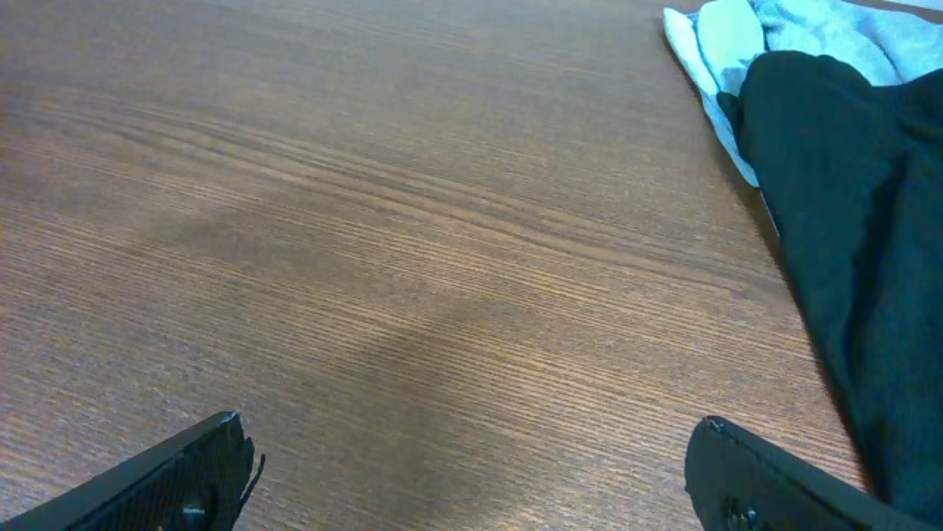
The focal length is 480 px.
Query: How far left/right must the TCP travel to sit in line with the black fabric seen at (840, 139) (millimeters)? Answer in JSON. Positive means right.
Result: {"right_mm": 220}
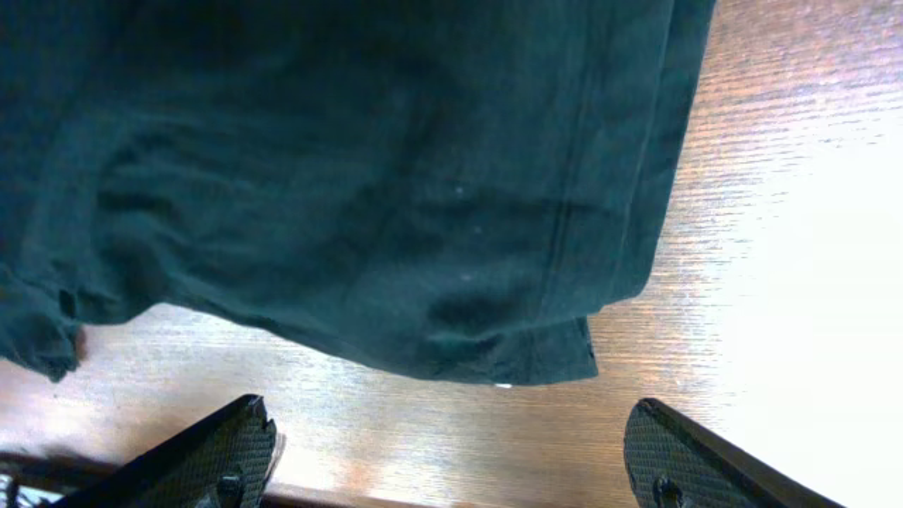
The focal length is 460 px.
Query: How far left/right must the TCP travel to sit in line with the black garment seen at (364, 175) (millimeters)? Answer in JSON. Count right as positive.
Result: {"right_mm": -36}
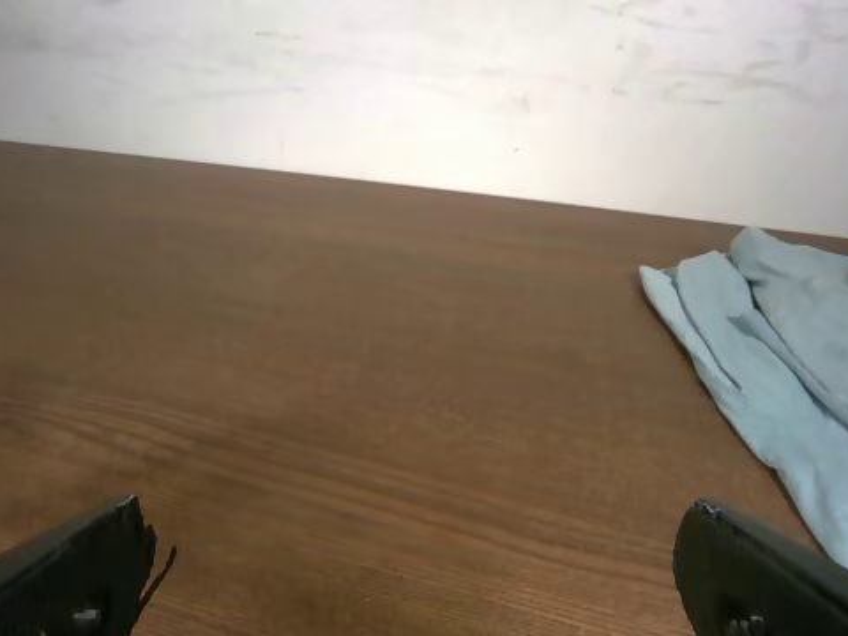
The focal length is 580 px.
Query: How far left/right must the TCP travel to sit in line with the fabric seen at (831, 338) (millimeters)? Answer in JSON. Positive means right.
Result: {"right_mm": 279}
